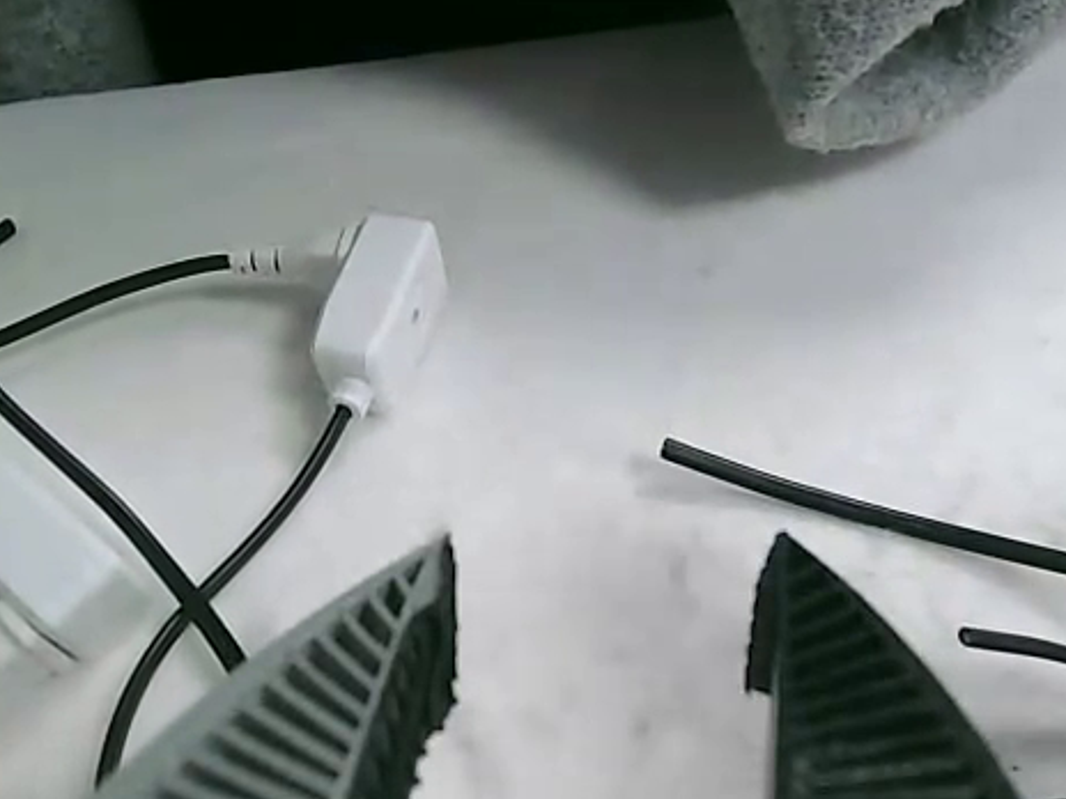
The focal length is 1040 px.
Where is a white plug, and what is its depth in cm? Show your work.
Pixel: (387, 301)
Endpoints: (344, 403), (420, 221)
Span in pixels = √((420 - 344)² + (403 - 221)²) = 197 px
Physical span ≈ 5.0 cm
Distance from the camera = focal length · physical span / span in pixels = 1040 · 5.0 / 197 = 26.4 cm
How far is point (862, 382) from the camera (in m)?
0.260
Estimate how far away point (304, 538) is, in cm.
24.4
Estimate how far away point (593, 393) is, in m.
0.261
